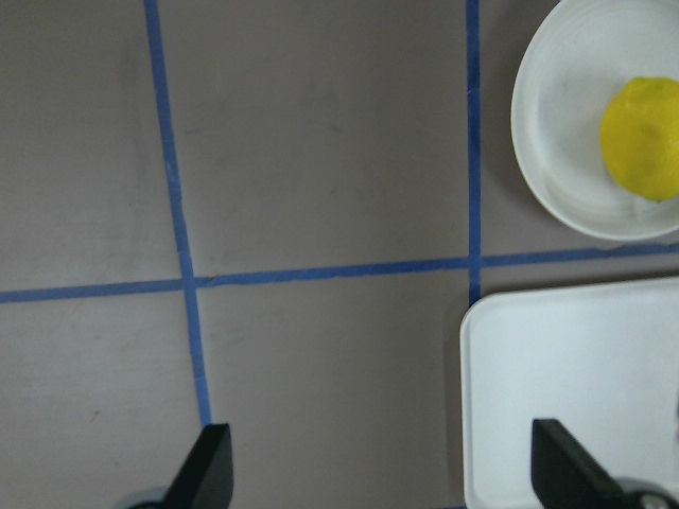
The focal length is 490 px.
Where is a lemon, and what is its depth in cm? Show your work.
Pixel: (640, 122)
Edge pixels: (639, 77), (639, 194)
Size in pixels = 194 - 77 = 117 px
Real size ≈ 8.2 cm
Depth = focal length * real size / size in pixels = 490 * 8.2 / 117 = 34.3 cm
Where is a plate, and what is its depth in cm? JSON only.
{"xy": [592, 45], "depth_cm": 37.3}
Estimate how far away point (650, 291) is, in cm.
42.0
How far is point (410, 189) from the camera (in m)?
0.396
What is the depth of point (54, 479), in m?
0.443
